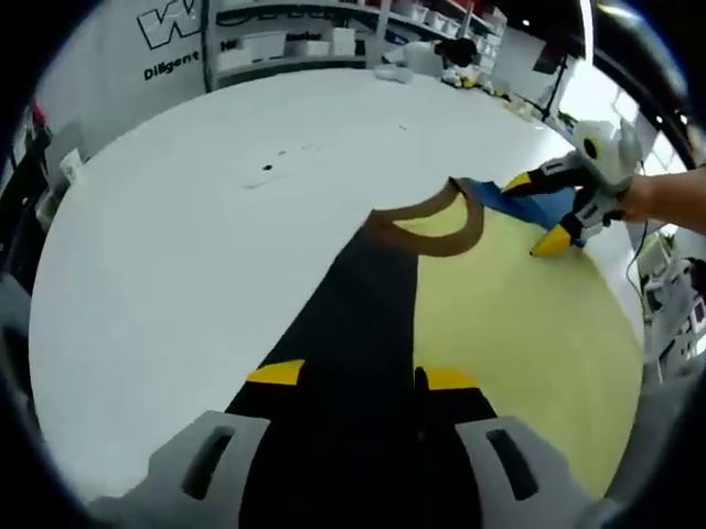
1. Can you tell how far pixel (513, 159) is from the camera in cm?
34.6 cm
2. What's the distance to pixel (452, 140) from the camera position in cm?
32.9 cm
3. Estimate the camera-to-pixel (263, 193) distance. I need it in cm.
19.8 cm
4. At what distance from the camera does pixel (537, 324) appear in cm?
14.9 cm
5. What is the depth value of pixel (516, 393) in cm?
11.6 cm
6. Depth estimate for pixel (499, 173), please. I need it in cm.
28.9 cm
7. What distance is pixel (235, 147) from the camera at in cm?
24.7 cm
